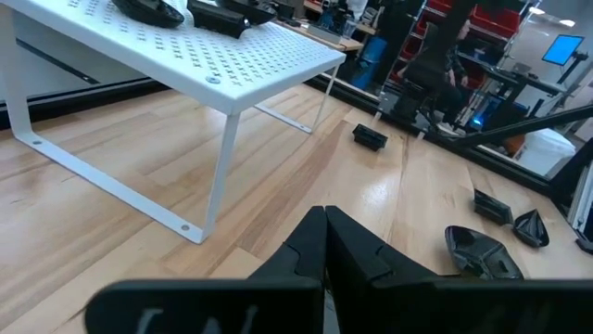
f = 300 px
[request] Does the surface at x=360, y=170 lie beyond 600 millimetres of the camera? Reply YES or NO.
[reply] NO.
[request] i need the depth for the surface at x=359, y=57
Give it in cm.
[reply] 329.4 centimetres.
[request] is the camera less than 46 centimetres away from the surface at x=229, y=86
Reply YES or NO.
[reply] YES.
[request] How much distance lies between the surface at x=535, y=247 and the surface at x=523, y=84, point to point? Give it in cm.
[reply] 356.8 centimetres.
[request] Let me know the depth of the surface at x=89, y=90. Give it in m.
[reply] 0.370 metres.
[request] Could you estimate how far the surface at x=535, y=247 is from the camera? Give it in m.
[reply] 0.457 metres.
